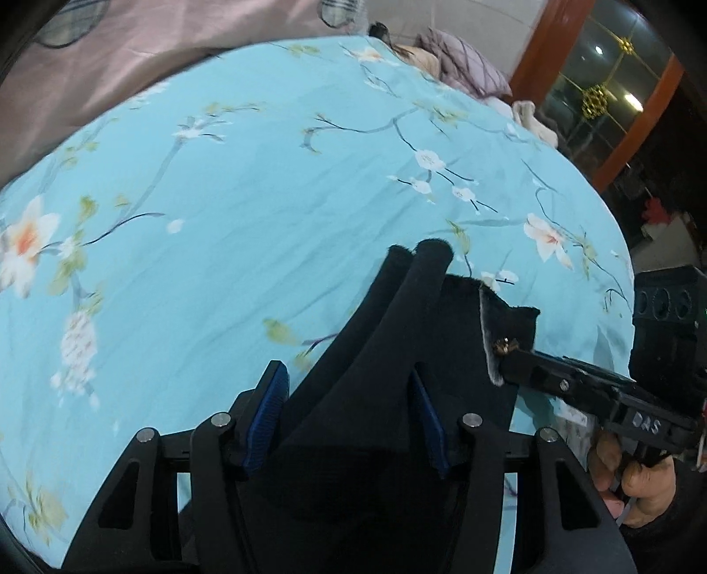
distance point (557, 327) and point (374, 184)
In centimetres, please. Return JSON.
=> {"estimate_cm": 21}
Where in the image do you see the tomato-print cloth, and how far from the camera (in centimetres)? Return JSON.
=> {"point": null, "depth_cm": null}
